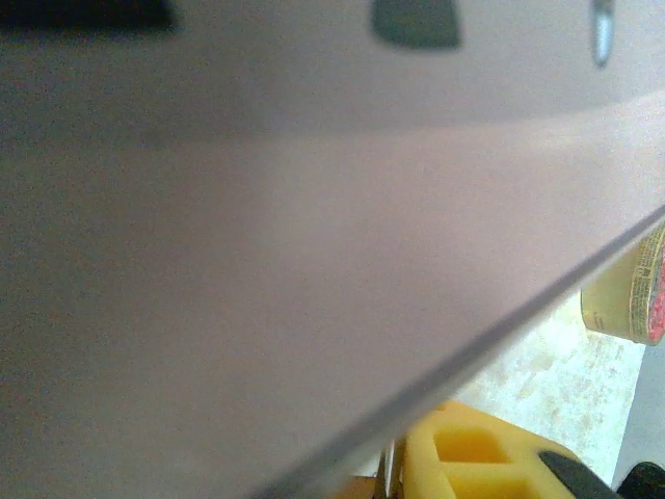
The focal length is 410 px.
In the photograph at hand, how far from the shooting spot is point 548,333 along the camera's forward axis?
262 millimetres

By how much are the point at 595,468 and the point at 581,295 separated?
0.219m

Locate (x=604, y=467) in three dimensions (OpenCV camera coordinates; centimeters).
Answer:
(28.6, 22.0, 41.5)

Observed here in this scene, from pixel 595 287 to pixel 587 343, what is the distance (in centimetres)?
6.2

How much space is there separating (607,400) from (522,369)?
220mm

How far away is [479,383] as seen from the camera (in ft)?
0.686

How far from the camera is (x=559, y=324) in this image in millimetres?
273

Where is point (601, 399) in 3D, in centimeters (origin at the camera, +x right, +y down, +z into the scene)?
(25.2, 13.4, 37.0)

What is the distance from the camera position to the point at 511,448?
6.4 centimetres

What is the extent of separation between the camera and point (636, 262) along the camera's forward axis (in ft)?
0.879

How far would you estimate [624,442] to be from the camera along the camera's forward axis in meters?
0.507

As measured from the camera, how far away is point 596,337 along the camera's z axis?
0.333 meters

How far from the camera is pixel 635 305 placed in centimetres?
26.8

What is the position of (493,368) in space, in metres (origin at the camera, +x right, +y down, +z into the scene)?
(0.089, 0.062, 0.217)

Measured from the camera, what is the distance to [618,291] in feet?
0.898
